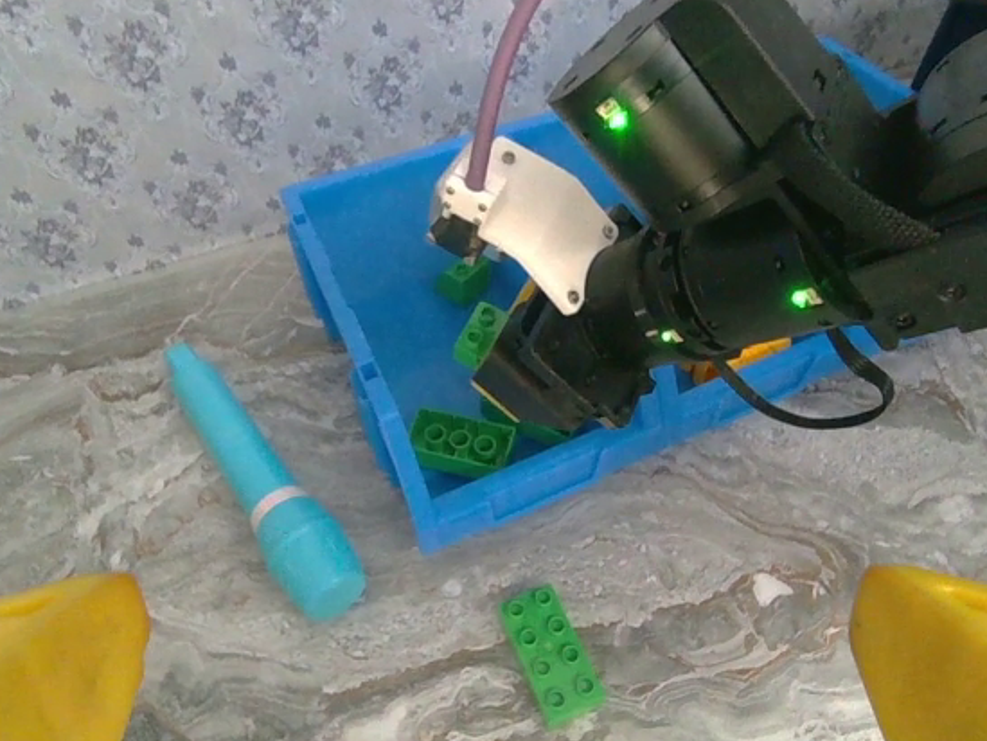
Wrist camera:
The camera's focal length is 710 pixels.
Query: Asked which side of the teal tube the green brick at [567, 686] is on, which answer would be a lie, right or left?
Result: Left.
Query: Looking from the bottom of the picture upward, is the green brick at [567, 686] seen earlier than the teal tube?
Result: Yes.
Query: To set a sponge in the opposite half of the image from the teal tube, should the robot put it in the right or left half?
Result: Right.
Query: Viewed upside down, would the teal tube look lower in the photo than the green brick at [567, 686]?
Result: Yes.
